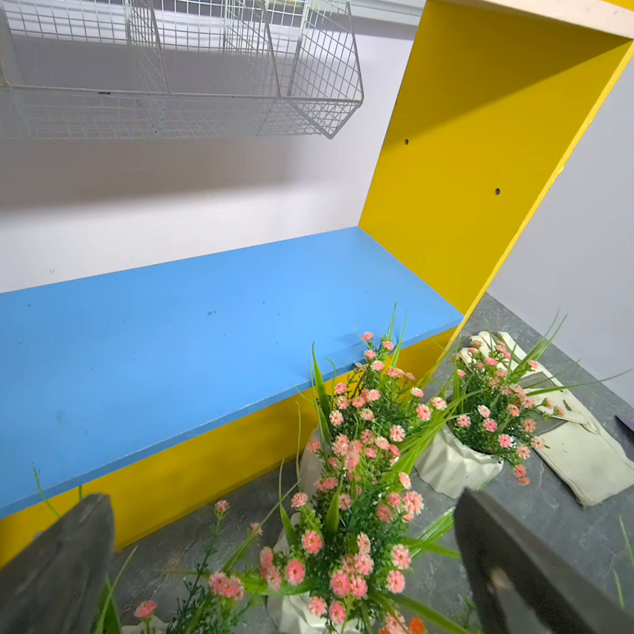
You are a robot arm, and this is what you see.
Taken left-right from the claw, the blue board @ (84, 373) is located 15.6 centimeters left.
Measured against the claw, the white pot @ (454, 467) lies right.
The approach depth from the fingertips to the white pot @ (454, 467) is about 20.5 centimeters.
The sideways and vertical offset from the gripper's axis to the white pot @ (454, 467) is 18.8 centimeters right and 22.0 centimeters down.
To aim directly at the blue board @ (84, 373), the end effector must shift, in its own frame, down.
